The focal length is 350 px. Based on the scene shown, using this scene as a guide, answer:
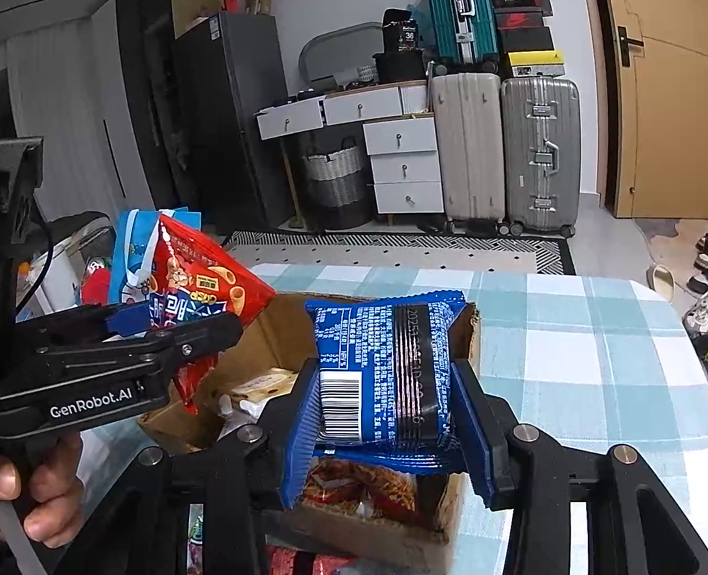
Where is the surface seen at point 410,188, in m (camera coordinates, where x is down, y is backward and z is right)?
(-0.505, -1.688, 0.283)

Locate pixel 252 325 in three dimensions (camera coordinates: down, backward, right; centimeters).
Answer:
(3.5, -31.1, -9.5)

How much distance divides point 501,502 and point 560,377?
0.273 metres

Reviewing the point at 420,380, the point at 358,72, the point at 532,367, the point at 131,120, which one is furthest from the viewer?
the point at 131,120

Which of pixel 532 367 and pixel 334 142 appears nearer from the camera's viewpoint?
pixel 532 367

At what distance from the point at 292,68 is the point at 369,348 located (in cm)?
251.5

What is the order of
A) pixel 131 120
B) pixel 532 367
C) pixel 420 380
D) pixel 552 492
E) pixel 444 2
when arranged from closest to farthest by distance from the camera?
pixel 552 492 < pixel 420 380 < pixel 532 367 < pixel 444 2 < pixel 131 120

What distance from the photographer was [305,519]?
0.152m

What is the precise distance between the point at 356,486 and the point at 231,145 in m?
2.214

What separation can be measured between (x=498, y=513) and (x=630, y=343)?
23.8 cm

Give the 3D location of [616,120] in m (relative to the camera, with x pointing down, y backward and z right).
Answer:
(-0.914, -1.300, 1.397)

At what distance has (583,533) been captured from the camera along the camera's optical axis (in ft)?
0.497

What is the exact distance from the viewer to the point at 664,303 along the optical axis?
1.015 feet

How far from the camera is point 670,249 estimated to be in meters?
1.148

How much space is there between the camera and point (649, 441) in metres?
0.186

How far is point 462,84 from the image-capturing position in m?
1.261

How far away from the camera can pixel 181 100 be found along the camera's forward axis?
1979 mm

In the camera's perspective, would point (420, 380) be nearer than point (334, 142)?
Yes

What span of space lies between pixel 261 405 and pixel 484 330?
0.833 feet

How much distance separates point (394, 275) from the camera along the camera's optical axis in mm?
501

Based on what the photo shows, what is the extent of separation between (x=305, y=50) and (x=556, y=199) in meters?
1.746

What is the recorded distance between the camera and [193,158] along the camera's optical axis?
87.74 inches
